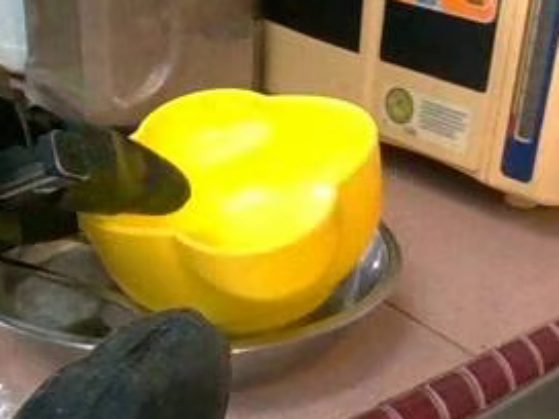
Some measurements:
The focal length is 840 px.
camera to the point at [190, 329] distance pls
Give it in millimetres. 95 mm
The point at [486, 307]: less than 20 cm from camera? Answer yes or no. no
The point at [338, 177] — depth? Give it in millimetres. 262 mm
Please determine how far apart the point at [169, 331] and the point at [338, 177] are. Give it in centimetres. 17.5 cm
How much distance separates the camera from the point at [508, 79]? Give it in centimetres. 38.3 cm
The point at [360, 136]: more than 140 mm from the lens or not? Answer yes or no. yes
